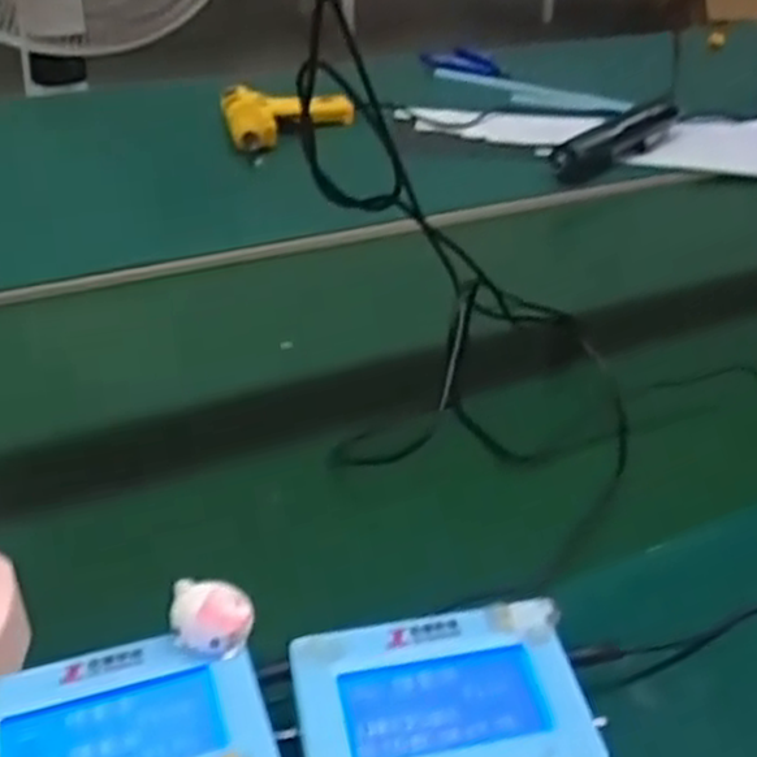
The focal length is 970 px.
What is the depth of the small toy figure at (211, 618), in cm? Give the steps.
Endpoints: (169, 618), (255, 618)
Actual span ≈ 3.2 cm
Apparent span = 255 − 169 = 86 px
Depth = focal length × actual span ÷ apparent span = 970 × 3.2 ÷ 86 = 36.1 cm
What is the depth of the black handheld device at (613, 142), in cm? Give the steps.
Endpoints: (554, 173), (679, 110)
Actual span ≈ 13.6 cm
Apparent span = √((679 − 554)² + (173 − 110)²) = 140 px
Depth = focal length × actual span ÷ apparent span = 970 × 13.6 ÷ 140 = 94.2 cm
